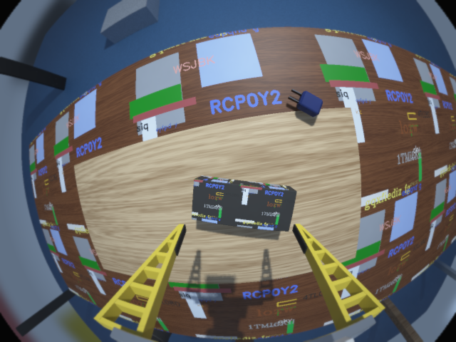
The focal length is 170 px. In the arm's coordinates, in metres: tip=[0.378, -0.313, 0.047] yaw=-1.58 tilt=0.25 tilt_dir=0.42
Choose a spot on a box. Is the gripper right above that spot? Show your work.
Box: pixel (243, 203)
Going straight down, the gripper lands at: (242, 208)
Gap right in the picture ≈ 0.001 m
Gap up in the picture ≈ 0.006 m
Picture right, in the arm's axes = (cos(yaw), sin(yaw)) = (cos(-1.58), sin(-1.58)) = (-0.009, -1.000)
Picture up, in the arm's axes = (-sin(yaw), cos(yaw)) = (1.000, -0.009)
Move = gap right × picture right + gap up × picture up = 0.001 × (-0.009, -1.000) + 0.006 × (1.000, -0.009) = (0.006, -0.001) m
Goal = tip + move = (0.378, -0.313) + (0.006, -0.001) = (0.384, -0.314) m
Length of the move = √(0.006² + (-0.001)²) = 0.006 m
Lined up (within 0.02 m)? 0.006 < 0.02, so yes
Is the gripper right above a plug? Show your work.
Plug: pixel (308, 102)
Going straight down, the gripper lands at: (242, 208)
Gap right in the picture ≈ 0.084 m
Gap up in the picture ≈ 0.132 m
Picture right, in the arm's axes = (cos(yaw), sin(yaw)) = (cos(-1.58), sin(-1.58)) = (-0.009, -1.000)
Picture up, in the arm's axes = (-sin(yaw), cos(yaw)) = (1.000, -0.009)
Move = gap right × picture right + gap up × picture up = 0.084 × (-0.009, -1.000) + 0.132 × (1.000, -0.009) = (0.131, -0.085) m
Goal = tip + move = (0.378, -0.313) + (0.131, -0.085) = (0.509, -0.398) m
Length of the move = √(0.131² + (-0.085)²) = 0.156 m
Lined up (within 0.02 m)? 0.156 ≥ 0.02, so no
